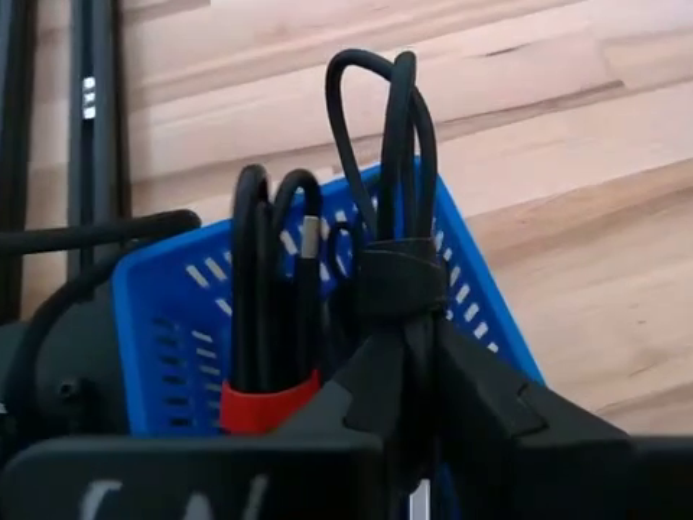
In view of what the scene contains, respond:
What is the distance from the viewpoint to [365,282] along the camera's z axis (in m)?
0.10

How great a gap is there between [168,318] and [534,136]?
0.606 feet

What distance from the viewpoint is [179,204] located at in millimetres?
237

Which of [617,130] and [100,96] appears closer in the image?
[617,130]

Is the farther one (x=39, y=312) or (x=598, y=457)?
(x=39, y=312)

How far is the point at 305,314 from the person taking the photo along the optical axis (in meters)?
0.15

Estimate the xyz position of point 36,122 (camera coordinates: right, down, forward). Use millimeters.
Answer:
(-172, -77, 271)

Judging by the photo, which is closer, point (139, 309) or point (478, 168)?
point (139, 309)

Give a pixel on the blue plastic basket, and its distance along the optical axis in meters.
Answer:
(488,309), 0.139 meters

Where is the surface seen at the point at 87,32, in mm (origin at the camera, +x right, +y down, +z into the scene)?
(-145, -128, 271)

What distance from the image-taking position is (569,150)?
0.22 m

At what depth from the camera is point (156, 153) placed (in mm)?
252

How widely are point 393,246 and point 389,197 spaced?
1.3 centimetres

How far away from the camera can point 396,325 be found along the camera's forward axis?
9.8cm

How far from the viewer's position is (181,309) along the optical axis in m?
0.18

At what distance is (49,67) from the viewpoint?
28.7 cm

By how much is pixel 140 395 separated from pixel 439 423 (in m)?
0.10

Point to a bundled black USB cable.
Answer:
(394,174)

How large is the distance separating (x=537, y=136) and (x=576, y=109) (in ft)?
0.09
